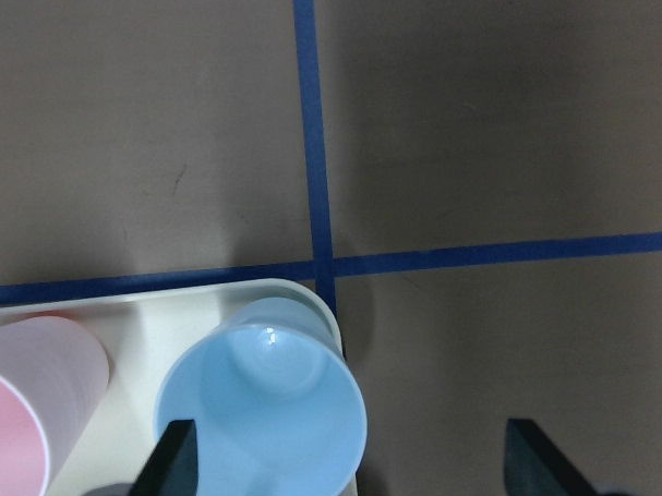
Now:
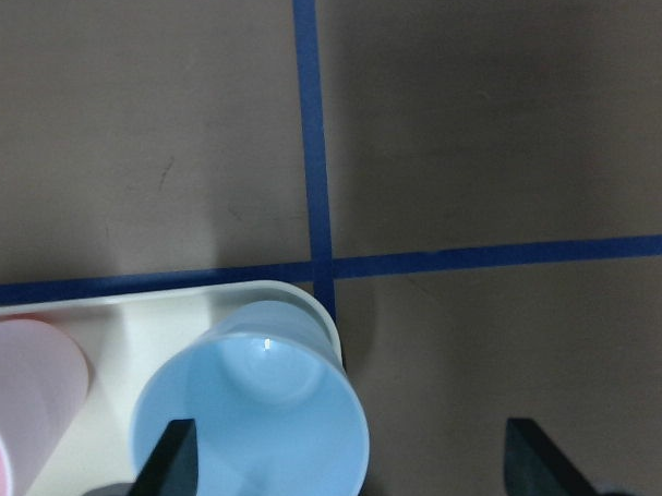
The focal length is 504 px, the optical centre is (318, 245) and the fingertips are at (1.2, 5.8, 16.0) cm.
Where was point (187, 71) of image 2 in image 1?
[197, 86]
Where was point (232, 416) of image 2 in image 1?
[243, 405]
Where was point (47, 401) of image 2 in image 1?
[76, 391]
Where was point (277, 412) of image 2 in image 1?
[283, 401]
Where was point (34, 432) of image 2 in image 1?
[66, 417]
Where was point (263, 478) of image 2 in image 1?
[272, 459]
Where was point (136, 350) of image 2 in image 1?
[153, 344]
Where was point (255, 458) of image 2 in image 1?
[264, 442]
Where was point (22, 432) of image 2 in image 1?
[56, 417]
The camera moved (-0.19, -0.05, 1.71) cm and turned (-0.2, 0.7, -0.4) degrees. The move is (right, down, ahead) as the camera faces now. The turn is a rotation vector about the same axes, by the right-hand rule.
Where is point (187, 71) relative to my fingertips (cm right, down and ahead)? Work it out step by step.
Match in image 1: (197, 86)
Lens distortion: small
With the camera's turn undone = (197, 86) rotated by (0.2, -0.7, 0.4) degrees = (191, 83)
Shift in y = 83 - 71 = 12 px
Pixels from centre = 83 - 245 = -162 px
Depth = (focal length * move down - pixels from centre * move ahead) / shift = (504 * (-0.05) - (-162) * 1.71) / 12 = (-25.2 - (-277.02)) / 12 = 251.82 / 12 = 21.0 cm
Right of the camera = (x - centre x) * depth / focal length = (187 - 318) * 21.0 / 504 = -5.5 cm
Down from the camera = (y - centre y) * depth / focal length = (71 - 245) * 21.0 / 504 = -7.2 cm
From the fingertips = (right, down, depth) - fingertips = (-5.5, -7.2, 21.0) - (1.2, 5.8, 16.0) = (-6.7, -13.0, 5.0) cm
Is that point where the fingertips would close? no
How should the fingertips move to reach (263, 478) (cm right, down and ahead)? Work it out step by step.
Match in image 1: (272, 459)
Lens distortion: small
With the camera's turn undone = (272, 459) rotated by (0.2, -0.7, 0.4) degrees = (264, 457)
Shift in y = 457 - 478 = -21 px
Pixels from centre = 457 - 245 = 212 px
Depth = (focal length * move down - pixels from centre * move ahead) / shift = (504 * (-0.05) - 212 * 1.71) / (-21) = (-25.2 - 362.52) / (-21) = -387.72 / (-21) = 18.5 cm
Right of the camera = (x - centre x) * depth / focal length = (263 - 318) * 18.5 / 504 = -2.0 cm
Down from the camera = (y - centre y) * depth / focal length = (478 - 245) * 18.5 / 504 = 8.6 cm
From the fingertips = (right, down, depth) - fingertips = (-2.0, 8.6, 18.5) - (1.2, 5.8, 16.0) = (-3.2, 2.8, 2.5) cm
Is that point where the fingertips would close? no
